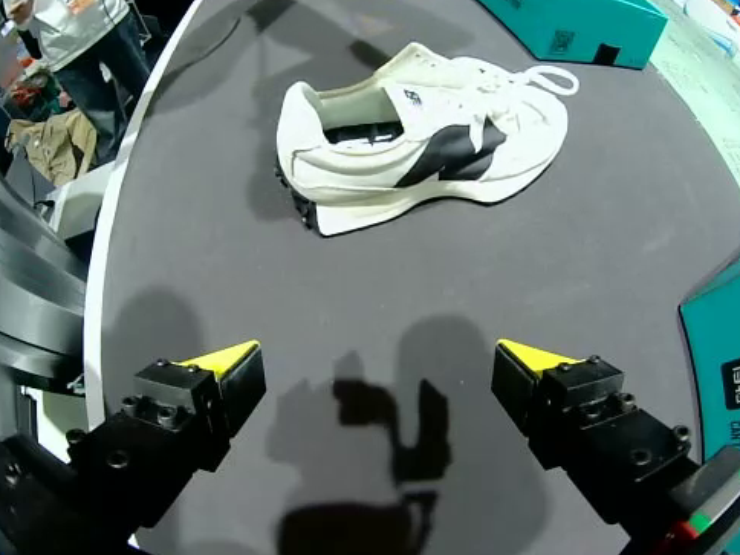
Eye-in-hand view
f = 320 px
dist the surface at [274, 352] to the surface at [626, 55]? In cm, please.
~69.2 cm.
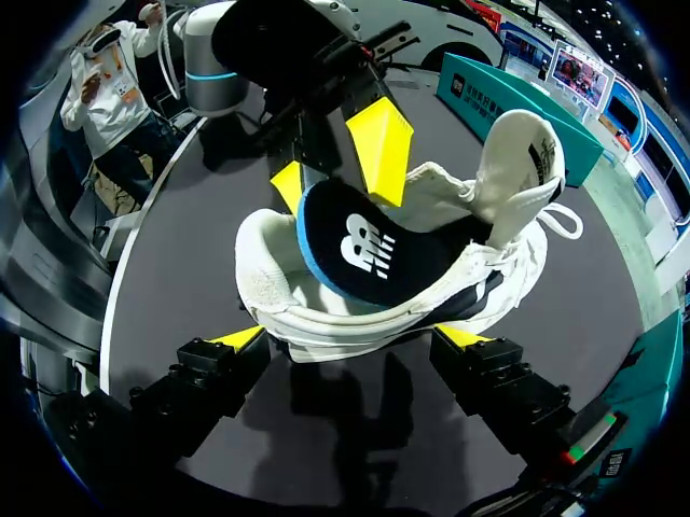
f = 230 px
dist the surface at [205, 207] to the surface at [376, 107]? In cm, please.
~27.9 cm.
